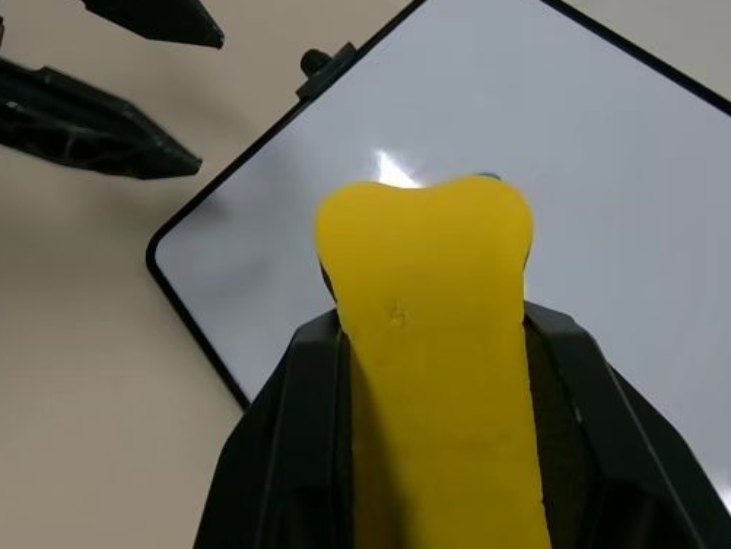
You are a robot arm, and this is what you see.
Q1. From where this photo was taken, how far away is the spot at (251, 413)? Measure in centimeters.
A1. 7.4cm

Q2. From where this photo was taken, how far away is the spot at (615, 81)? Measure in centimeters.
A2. 22.0cm

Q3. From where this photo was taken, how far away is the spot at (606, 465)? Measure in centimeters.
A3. 6.3cm

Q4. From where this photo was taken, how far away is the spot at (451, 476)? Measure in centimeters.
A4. 8.1cm

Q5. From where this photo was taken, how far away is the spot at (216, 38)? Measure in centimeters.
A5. 22.8cm

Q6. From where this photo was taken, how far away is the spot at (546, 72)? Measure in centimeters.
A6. 22.7cm

